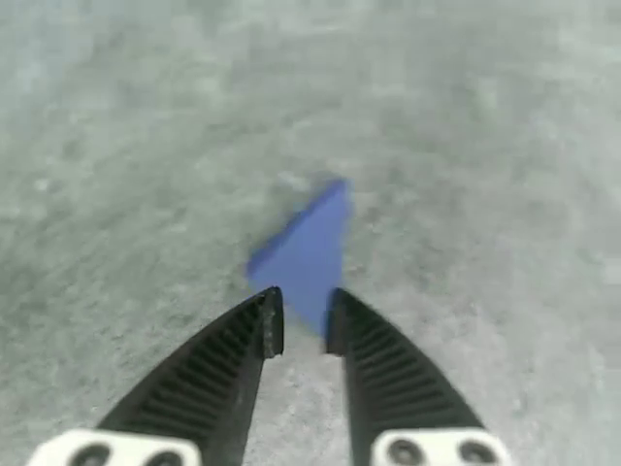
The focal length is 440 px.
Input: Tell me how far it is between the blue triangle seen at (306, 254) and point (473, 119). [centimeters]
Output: 8.0
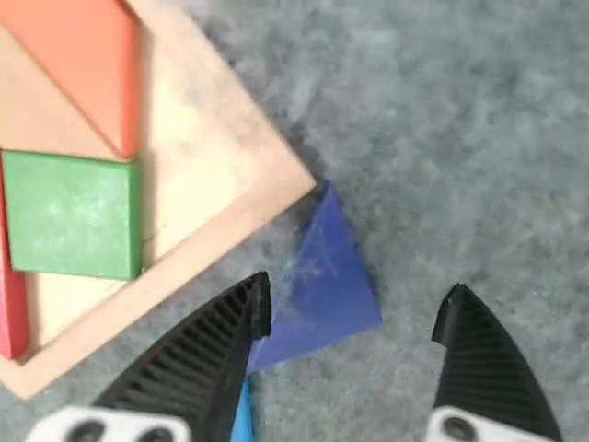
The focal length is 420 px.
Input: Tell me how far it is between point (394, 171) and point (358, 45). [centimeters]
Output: 3.9
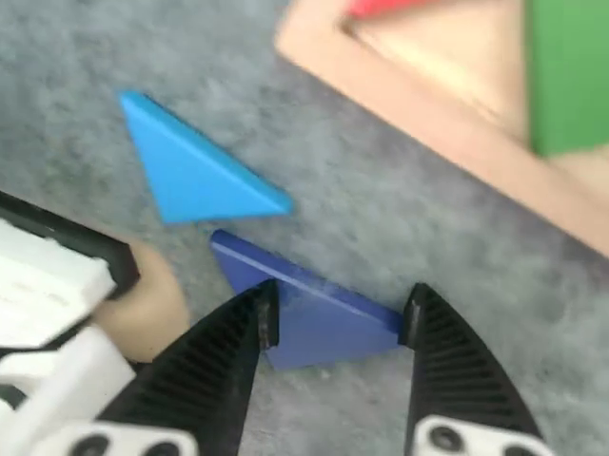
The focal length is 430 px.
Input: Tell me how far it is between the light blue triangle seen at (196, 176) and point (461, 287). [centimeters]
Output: 8.0
